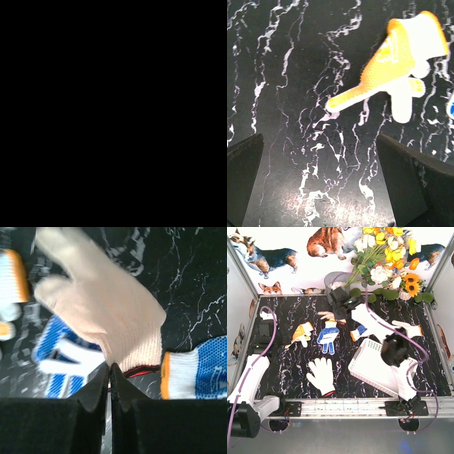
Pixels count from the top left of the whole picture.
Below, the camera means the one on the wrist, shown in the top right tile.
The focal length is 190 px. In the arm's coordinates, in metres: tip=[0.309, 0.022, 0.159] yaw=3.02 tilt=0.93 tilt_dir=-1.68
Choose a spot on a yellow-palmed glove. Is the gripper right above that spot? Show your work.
Yellow-palmed glove: at (399, 66)
Spot straight below the gripper: (323, 132)
Offset right in the image ≈ 0.110 m
Offset up in the image ≈ 0.096 m
Image right, in the arm's axes = (cos(yaw), sin(yaw)) = (cos(3.02), sin(3.02)) = (-0.993, 0.121)
Image up, in the arm's axes = (-sin(yaw), cos(yaw)) = (-0.121, -0.993)
Move = offset right * image right + offset up * image up = 0.110 * (-0.993, 0.121) + 0.096 * (-0.121, -0.993) = (-0.121, -0.082) m
Target = tip + move = (0.309, 0.022) + (-0.121, -0.082) = (0.188, -0.060) m
Length of the move = sqrt((-0.121)^2 + (-0.082)^2) = 0.146 m
Lined up (within 0.02 m)? 0.146 >= 0.02, so no
